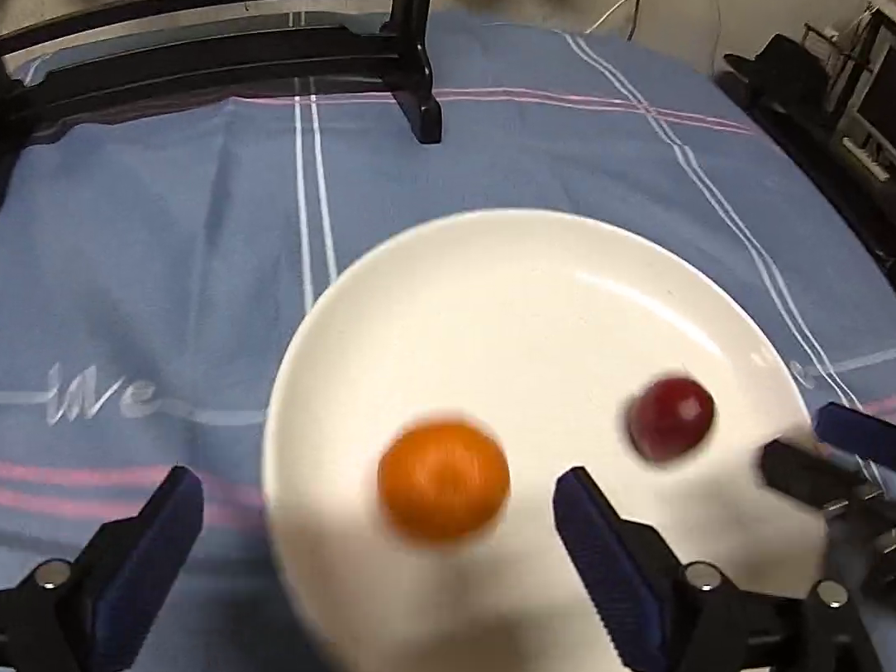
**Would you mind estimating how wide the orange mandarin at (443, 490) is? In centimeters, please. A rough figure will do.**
5 centimeters

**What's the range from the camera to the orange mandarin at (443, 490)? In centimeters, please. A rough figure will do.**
16 centimeters

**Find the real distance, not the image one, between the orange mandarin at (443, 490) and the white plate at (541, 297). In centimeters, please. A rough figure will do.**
13 centimeters

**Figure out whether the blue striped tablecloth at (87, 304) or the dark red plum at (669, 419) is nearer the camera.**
The dark red plum

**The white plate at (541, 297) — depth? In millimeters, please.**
245 millimeters

